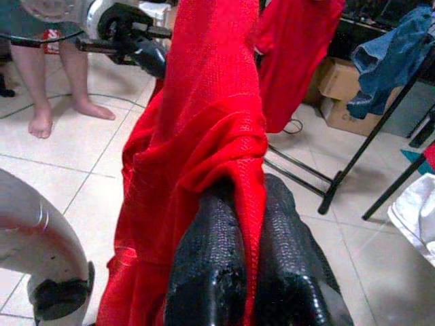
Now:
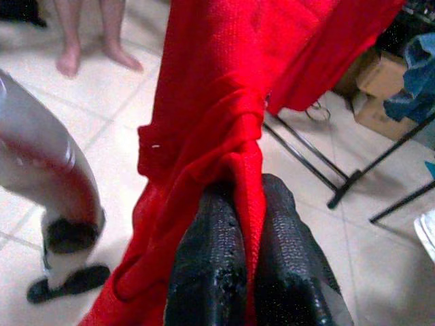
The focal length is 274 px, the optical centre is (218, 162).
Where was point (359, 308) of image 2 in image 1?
[372, 308]
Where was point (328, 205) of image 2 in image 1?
[319, 211]
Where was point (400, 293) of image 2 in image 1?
[408, 284]
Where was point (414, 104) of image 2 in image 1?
[373, 100]
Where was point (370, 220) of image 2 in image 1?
[363, 217]
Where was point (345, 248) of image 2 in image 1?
[344, 250]
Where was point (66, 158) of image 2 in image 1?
[40, 216]
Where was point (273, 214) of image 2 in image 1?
on the gripper
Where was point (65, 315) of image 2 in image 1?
out of view
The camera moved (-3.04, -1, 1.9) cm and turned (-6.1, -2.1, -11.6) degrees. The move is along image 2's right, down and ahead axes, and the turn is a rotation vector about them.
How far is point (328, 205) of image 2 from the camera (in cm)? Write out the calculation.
Match in image 1: (319, 211)
Lens distortion: small
With the camera's turn undone = (319, 211) rotated by (6.1, 2.1, 11.6) degrees = (320, 202)
Parallax in x = 320 − 328 = -8 px, too small to triangulate
Depth ≈ 117.3 cm
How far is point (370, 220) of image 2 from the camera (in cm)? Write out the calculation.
Match in image 1: (363, 217)
Lens distortion: small
With the camera's turn undone = (363, 217) rotated by (6.1, 2.1, 11.6) degrees = (362, 217)
Parallax in x = 362 − 370 = -8 px, too small to triangulate
Depth ≈ 118.9 cm
